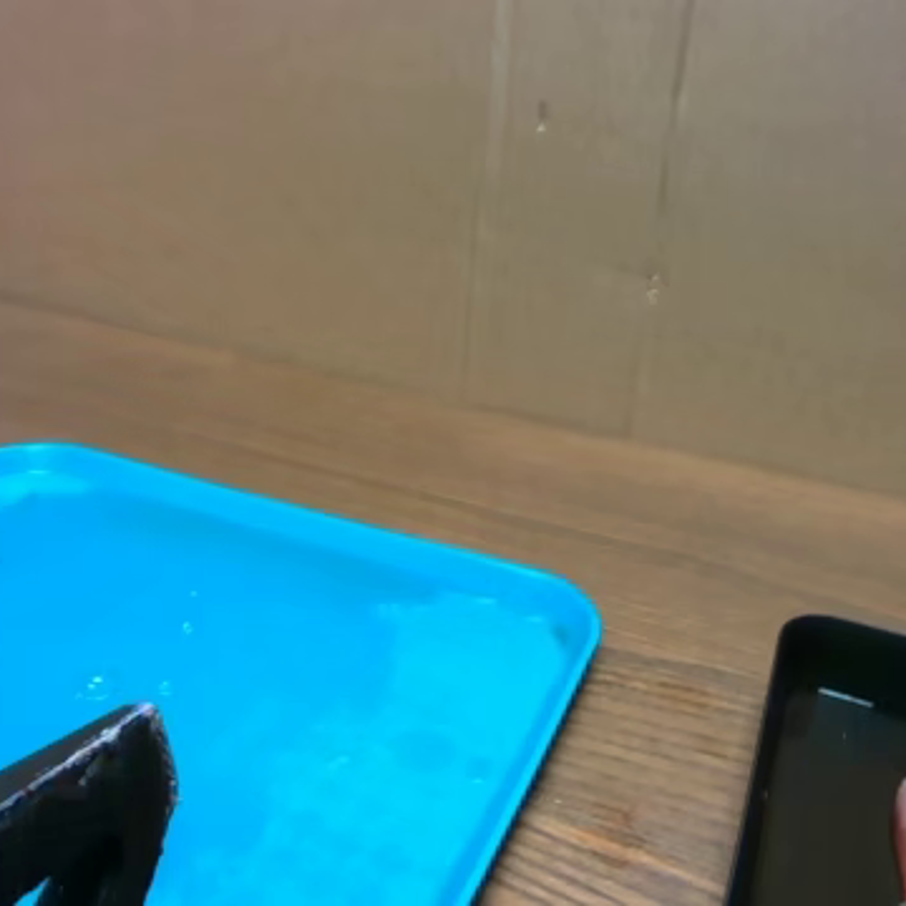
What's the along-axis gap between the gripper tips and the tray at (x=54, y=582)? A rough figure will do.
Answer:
28 centimeters
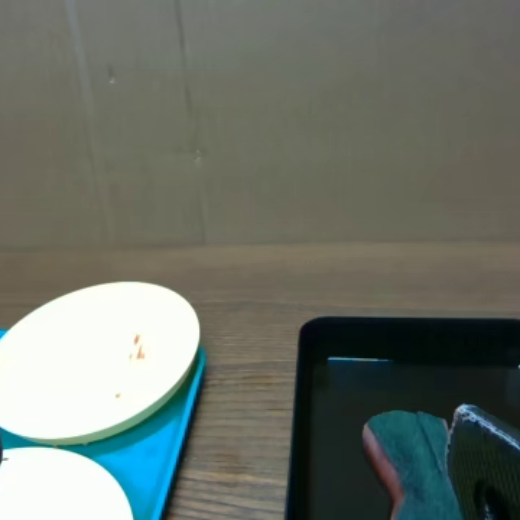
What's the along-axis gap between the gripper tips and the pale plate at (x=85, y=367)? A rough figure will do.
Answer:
26 centimeters
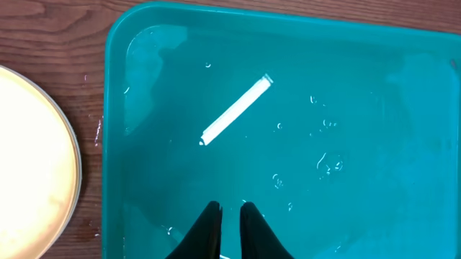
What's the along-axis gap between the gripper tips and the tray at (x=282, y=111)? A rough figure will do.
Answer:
16 centimeters
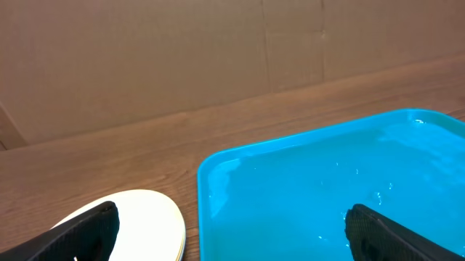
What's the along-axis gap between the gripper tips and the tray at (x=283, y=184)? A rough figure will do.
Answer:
19 centimeters
